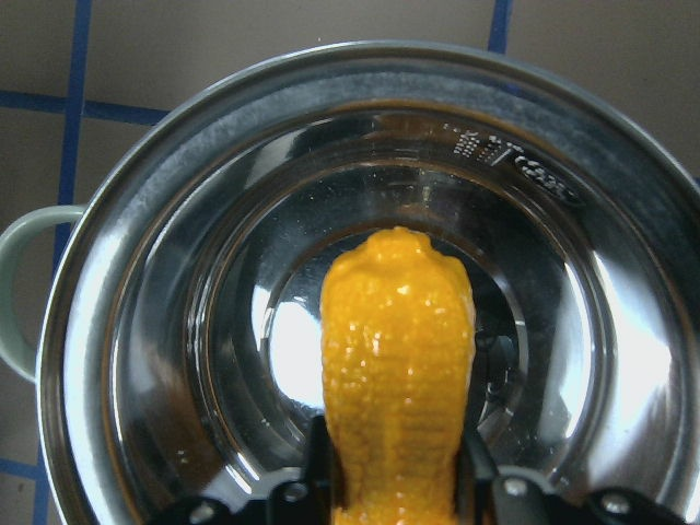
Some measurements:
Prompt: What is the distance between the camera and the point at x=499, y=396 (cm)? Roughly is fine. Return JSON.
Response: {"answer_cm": 25}

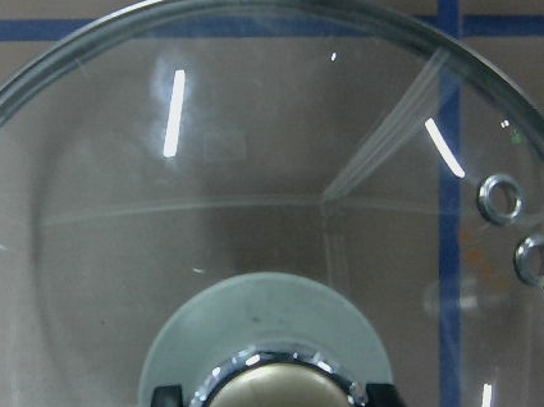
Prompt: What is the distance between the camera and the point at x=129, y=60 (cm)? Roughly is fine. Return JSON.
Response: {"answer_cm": 26}

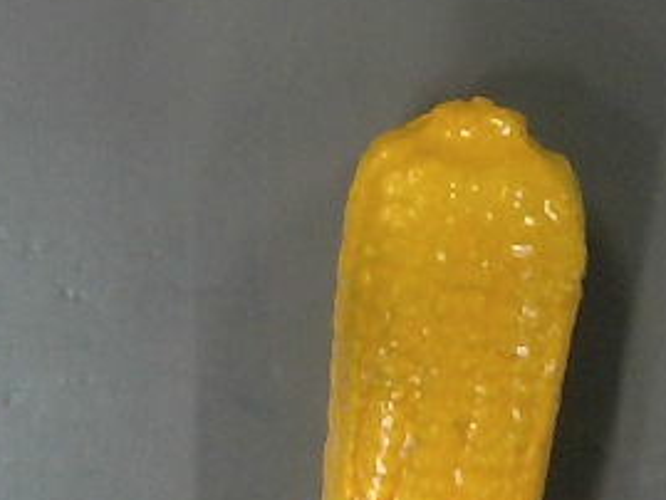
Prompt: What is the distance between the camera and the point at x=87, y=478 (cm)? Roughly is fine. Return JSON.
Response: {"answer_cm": 23}

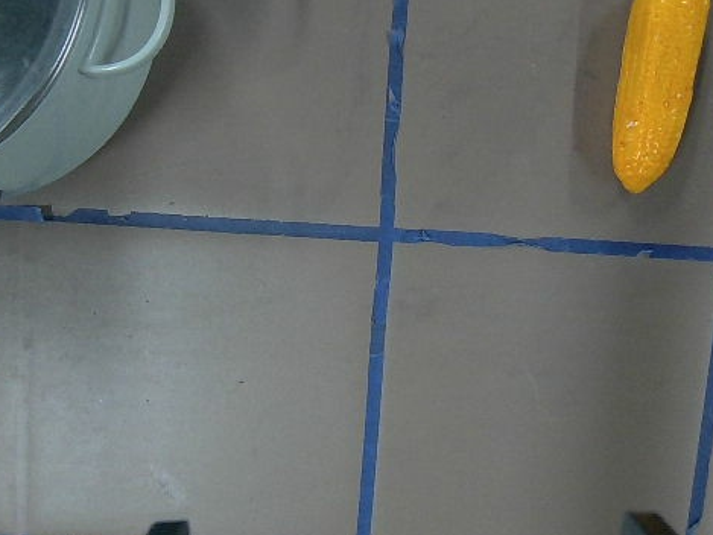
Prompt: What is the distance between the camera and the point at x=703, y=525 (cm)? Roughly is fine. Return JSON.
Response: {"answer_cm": 50}

